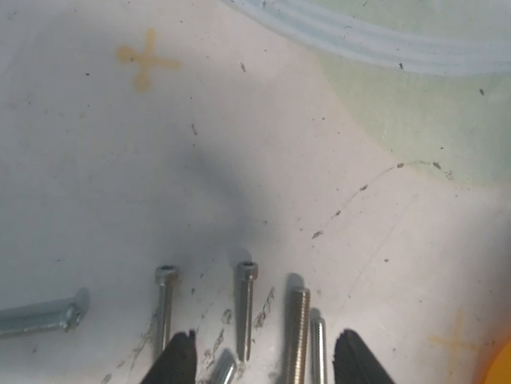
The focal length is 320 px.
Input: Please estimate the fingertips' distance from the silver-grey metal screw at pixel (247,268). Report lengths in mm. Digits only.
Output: 34
